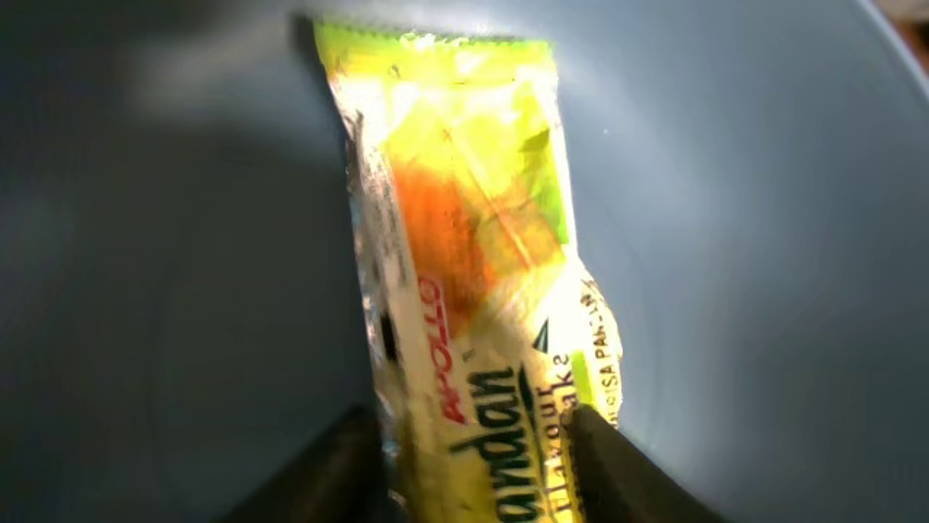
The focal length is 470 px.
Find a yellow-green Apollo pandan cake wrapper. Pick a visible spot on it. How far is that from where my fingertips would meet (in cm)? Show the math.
Where the fingertips would meet: at (463, 429), depth: about 9.5 cm
Yellow-green Apollo pandan cake wrapper: at (495, 334), depth: about 8.7 cm
Forward = object depth - fingertip depth = 8.7 - 9.5 = -0.8 cm
Right of the fingertips: about 0.6 cm
Down from the fingertips: about -2.0 cm
Distance = sqrt(forward^2 + right^2 + down^2) = sqrt((-0.8)^2 + 0.6^2 + (-2.0)^2) = 2.2 cm
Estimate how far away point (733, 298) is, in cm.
10.8
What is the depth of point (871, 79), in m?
0.089
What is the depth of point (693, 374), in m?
0.112
